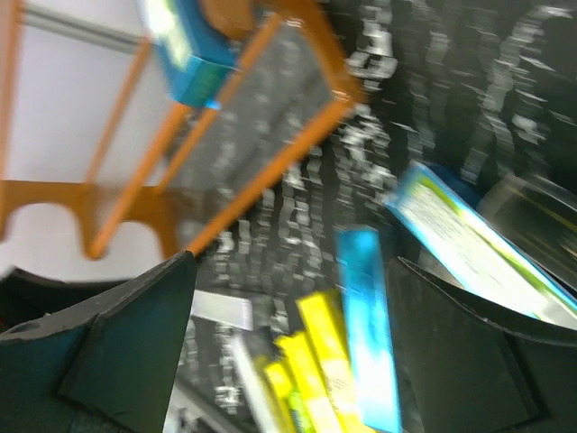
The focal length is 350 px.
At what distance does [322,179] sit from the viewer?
0.430m

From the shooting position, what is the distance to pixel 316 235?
0.439 meters

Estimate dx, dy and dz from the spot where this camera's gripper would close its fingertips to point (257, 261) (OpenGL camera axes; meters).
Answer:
(-0.050, -0.041, -0.377)

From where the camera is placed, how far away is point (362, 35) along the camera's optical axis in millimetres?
381

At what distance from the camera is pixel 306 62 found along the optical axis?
442 millimetres

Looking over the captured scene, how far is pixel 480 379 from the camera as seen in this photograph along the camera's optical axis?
7.5 cm

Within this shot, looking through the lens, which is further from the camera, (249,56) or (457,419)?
(249,56)

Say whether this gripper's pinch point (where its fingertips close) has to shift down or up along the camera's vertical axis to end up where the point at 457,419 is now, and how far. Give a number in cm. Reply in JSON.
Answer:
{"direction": "down", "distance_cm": 3.0}

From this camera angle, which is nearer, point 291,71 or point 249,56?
point 291,71

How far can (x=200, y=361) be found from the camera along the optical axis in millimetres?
663

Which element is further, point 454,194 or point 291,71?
point 291,71

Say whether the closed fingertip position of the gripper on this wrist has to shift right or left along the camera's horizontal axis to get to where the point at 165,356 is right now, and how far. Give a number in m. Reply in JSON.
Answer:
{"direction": "left", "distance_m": 0.041}

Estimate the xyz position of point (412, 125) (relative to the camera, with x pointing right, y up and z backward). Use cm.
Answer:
(11.7, 9.2, -34.3)

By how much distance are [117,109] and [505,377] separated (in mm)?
543

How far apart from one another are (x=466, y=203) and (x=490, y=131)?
0.238 feet

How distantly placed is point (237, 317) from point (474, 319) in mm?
451

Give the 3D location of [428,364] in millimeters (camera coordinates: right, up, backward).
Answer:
(41, -43, -104)

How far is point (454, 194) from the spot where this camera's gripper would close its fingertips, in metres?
0.184

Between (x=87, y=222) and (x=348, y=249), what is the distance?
1.621 feet

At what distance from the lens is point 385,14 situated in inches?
14.19

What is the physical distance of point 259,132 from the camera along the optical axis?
0.514m

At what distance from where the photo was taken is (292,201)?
469 millimetres

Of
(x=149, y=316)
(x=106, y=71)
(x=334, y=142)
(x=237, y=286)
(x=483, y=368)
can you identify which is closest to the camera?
(x=483, y=368)

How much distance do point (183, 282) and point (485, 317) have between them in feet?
0.337

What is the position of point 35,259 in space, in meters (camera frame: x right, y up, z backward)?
(-0.482, -0.073, -0.656)

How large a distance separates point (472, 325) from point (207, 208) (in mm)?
578

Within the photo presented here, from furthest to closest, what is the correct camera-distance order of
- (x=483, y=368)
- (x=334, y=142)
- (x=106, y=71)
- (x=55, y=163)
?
(x=106, y=71)
(x=55, y=163)
(x=334, y=142)
(x=483, y=368)
